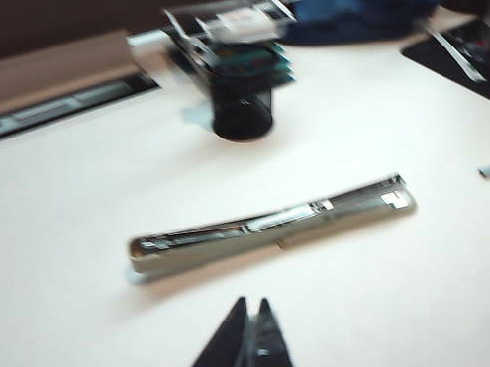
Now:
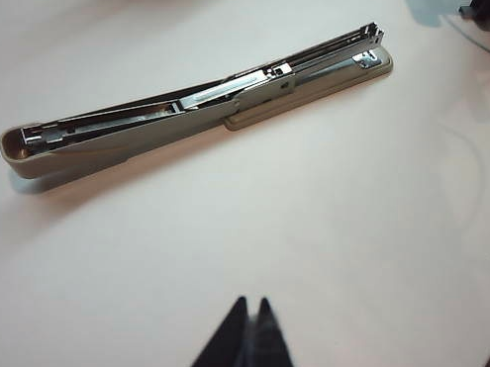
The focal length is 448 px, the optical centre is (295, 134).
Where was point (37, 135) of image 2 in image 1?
[151, 242]
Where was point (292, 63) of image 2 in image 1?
[333, 202]
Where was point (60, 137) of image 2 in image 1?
[167, 246]
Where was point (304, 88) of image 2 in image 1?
[342, 221]
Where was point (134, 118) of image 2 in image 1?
[215, 235]
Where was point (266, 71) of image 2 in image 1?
[313, 207]
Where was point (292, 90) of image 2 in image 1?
[332, 222]
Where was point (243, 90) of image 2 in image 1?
[295, 220]
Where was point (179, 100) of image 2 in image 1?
[248, 225]
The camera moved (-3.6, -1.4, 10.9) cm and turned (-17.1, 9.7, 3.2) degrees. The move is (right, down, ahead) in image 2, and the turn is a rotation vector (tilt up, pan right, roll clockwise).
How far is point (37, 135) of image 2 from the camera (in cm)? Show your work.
In image 1: (151, 242)
Lens distortion: small
With the camera's turn undone = (151, 242) rotated by (17.1, -9.7, -3.2) degrees = (70, 119)
Shift in x = 70 - 37 = 33 px
Pixels from centre = 70 - 295 = -225 px
Depth = (focal length * move right - pixels from centre * move ahead) / shift = (448 * (-3.6) - (-225) * 10.9) / 33 = (-1612.8 - (-2452.5)) / 33 = 839.7 / 33 = 25.4 cm
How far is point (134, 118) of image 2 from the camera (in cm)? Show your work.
In image 1: (215, 235)
Lens distortion: small
With the camera's turn undone = (215, 235) rotated by (17.1, -9.7, -3.2) degrees = (138, 107)
Shift in y = 107 - 118 = -11 px
Pixels from centre = 107 - 134 = -27 px
Depth = (focal length * move down - pixels from centre * move ahead) / shift = (448 * (-1.4) - (-27) * 10.9) / (-11) = (-627.2 - (-294.3)) / (-11) = -332.9 / (-11) = 30.3 cm
